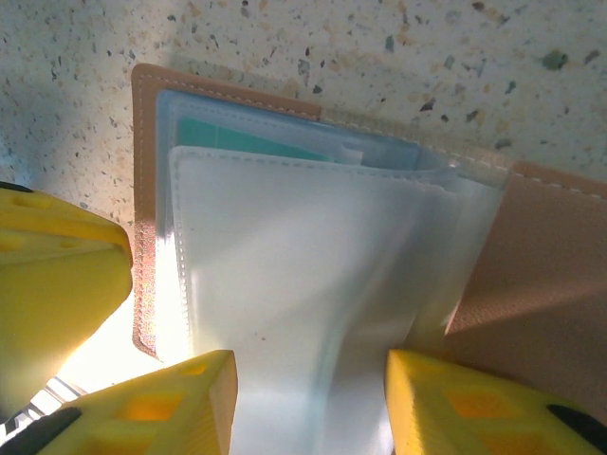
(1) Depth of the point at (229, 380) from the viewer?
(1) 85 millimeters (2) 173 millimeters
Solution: 1
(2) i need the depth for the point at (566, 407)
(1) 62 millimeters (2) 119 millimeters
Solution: 1
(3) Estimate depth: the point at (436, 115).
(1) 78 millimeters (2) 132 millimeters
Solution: 1
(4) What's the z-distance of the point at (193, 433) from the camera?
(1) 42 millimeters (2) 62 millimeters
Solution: 2
